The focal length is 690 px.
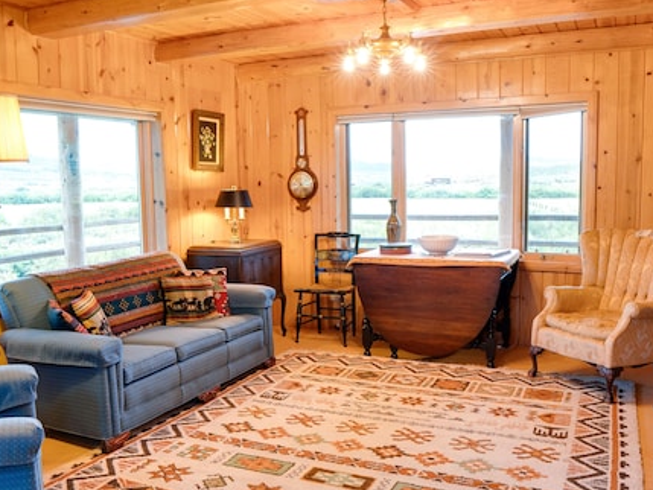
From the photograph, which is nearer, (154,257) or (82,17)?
(82,17)

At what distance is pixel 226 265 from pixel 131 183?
92cm

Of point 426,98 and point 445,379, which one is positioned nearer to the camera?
point 445,379

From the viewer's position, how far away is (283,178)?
5988mm

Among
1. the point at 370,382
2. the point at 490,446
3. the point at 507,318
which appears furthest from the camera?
the point at 507,318

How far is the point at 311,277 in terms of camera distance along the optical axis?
19.6 ft

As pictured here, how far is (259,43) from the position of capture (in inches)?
185

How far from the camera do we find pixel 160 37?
15.9 feet

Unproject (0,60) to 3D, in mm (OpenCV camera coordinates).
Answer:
(-1802, -1022, 3768)

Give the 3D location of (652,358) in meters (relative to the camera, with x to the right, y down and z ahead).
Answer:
(1.83, 0.64, 3.93)

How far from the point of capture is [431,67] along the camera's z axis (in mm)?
5399

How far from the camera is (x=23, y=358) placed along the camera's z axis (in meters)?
3.33

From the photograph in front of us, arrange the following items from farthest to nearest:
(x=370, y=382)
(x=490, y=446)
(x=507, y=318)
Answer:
(x=507, y=318), (x=370, y=382), (x=490, y=446)

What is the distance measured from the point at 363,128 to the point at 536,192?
4.91ft

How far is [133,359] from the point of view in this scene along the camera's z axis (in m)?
3.37

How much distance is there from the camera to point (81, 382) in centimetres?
323

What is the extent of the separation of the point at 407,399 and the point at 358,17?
2.39m

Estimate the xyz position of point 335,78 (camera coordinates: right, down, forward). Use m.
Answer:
(0.07, -1.38, 5.74)

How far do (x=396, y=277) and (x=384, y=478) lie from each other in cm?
205

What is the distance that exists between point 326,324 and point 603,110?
274cm

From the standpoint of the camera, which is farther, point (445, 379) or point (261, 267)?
point (261, 267)

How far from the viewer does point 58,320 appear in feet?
11.4

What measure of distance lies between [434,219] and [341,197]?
814 mm
